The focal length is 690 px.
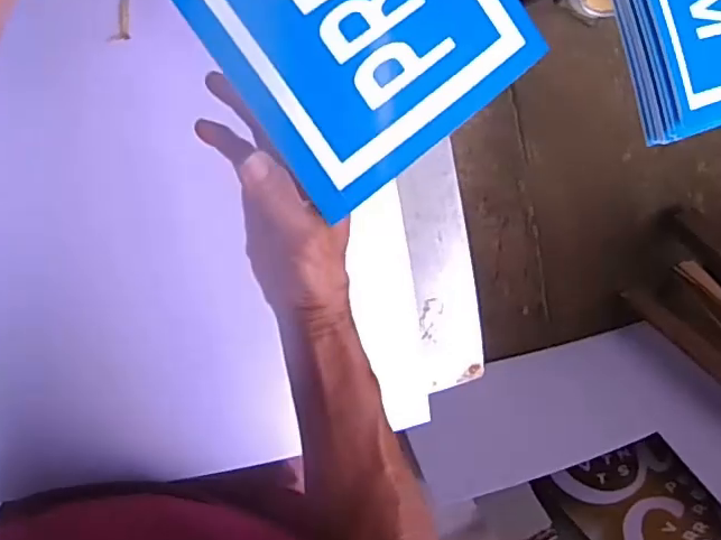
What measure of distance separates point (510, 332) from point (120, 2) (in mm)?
1166

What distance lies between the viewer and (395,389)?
0.653 meters

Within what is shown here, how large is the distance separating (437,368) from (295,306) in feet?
0.995

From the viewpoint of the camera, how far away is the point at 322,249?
0.409 meters

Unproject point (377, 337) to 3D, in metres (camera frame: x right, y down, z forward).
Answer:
(0.017, 0.062, 0.639)

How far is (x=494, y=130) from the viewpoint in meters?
1.460

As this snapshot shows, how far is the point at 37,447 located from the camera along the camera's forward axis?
1.837 ft

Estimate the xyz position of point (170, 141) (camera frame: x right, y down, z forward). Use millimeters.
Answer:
(-164, -112, 576)

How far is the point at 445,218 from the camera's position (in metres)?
0.669

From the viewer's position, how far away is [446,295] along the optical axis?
690 mm

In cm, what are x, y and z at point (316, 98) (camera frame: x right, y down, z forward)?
(-2.5, -10.2, 40.3)

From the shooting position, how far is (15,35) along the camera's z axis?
0.528 m

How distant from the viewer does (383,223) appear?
2.107 feet

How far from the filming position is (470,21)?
0.432 m
